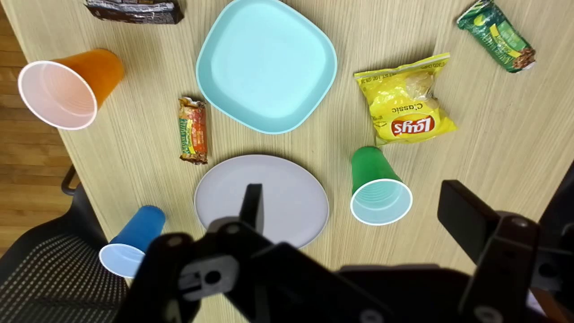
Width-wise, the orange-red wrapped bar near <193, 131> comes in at 4 cm.
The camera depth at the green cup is 52 cm.
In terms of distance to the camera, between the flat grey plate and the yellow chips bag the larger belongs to the flat grey plate.
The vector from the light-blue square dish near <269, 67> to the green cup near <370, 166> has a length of 22 cm.
